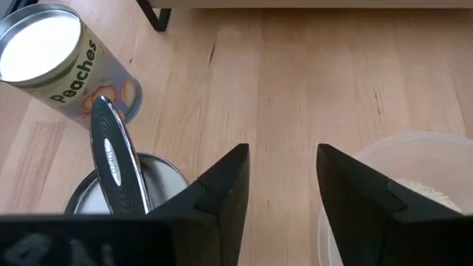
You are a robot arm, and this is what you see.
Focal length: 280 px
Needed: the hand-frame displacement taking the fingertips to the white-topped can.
155 mm left, 26 mm up, 90 mm forward.
